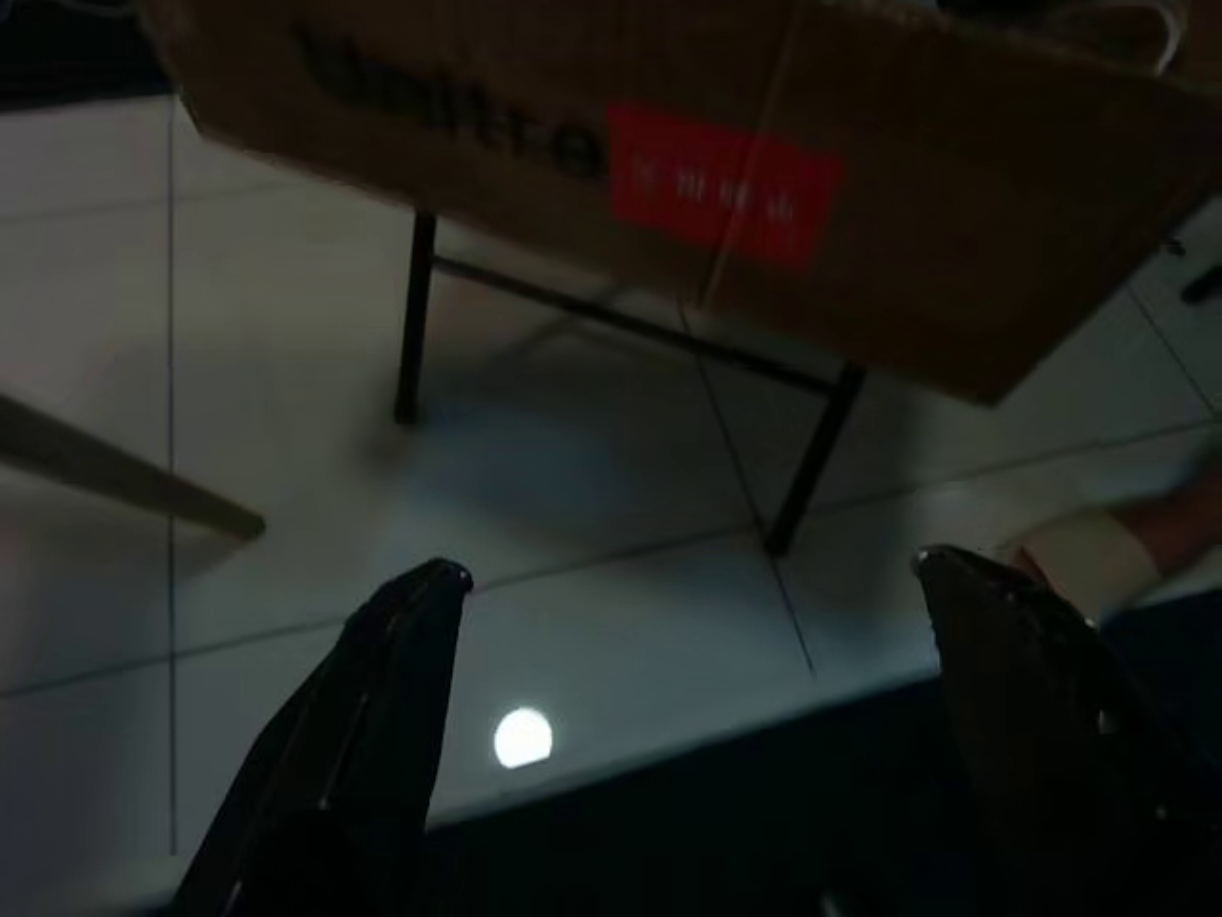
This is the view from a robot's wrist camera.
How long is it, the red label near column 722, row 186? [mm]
From one end to the other, the red label near column 722, row 186 is roughly 102 mm.
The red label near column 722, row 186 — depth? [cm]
Seen from the camera, the red label near column 722, row 186 lies at a depth of 34.9 cm.
